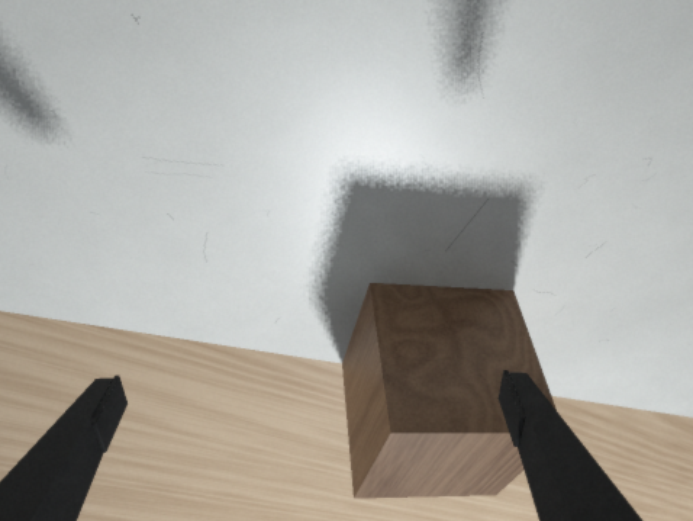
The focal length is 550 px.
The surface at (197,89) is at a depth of 5.6 in.
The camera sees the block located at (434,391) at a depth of 7.2 in.
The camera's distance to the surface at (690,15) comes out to 5.4 in.
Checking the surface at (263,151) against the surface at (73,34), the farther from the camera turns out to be the surface at (263,151).
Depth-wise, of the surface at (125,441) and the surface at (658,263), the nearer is the surface at (658,263).
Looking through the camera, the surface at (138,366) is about 9.5 in away.
